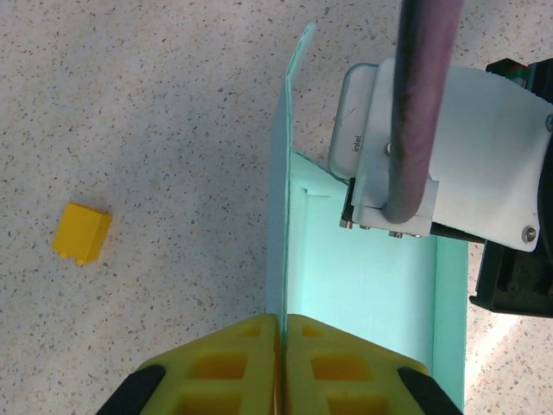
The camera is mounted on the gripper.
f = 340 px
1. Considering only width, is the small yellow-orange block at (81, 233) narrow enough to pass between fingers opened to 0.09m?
Yes
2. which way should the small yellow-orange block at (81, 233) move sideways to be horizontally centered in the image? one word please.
Right
